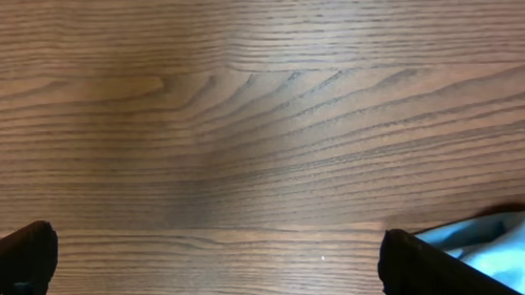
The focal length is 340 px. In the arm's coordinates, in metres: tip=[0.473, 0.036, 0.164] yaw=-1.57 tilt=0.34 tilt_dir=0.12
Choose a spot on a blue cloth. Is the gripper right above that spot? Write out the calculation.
Blue cloth: pixel (503, 244)
Where the gripper would land: (229, 138)
Offset right in the image ≈ 0.198 m
Offset up in the image ≈ -0.070 m
Image right, in the arm's axes = (cos(yaw), sin(yaw)) = (cos(-1.57), sin(-1.57)) = (0.001, -1.000)
Image up, in the arm's axes = (-sin(yaw), cos(yaw)) = (1.000, 0.001)
Move = offset right * image right + offset up * image up = 0.198 * (0.001, -1.000) + (-0.070) * (1.000, 0.001) = (-0.070, -0.198) m
New position = tip + move = (0.473, 0.036) + (-0.070, -0.198) = (0.403, -0.162) m
Length of the move = sqrt((-0.070)^2 + (-0.198)^2) = 0.210 m
Lined up (within 0.02 m)? 0.210 >= 0.02, so no
